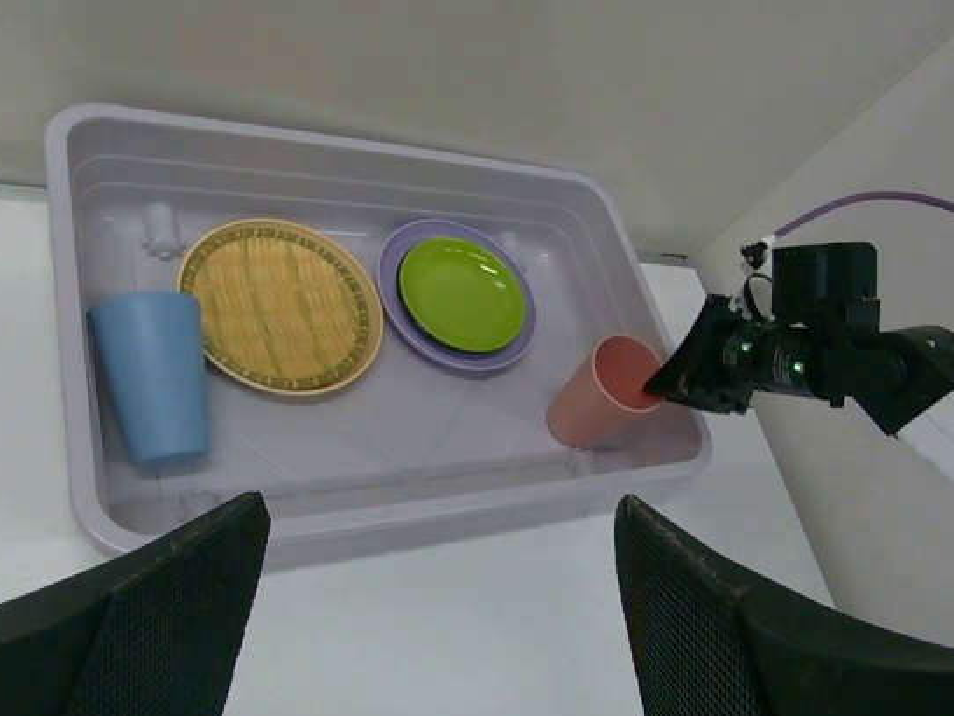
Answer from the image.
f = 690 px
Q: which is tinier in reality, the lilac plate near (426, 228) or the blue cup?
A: The blue cup
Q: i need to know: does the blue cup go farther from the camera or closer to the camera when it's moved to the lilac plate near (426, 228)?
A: Farther
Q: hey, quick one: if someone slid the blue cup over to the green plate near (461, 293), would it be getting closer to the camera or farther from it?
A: Farther
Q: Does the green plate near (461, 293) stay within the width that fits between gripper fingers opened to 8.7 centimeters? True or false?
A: False
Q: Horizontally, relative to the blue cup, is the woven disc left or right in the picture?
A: Right
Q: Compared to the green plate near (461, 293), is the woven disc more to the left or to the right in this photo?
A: Left
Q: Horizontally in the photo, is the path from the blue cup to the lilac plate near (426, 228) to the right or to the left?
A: Right
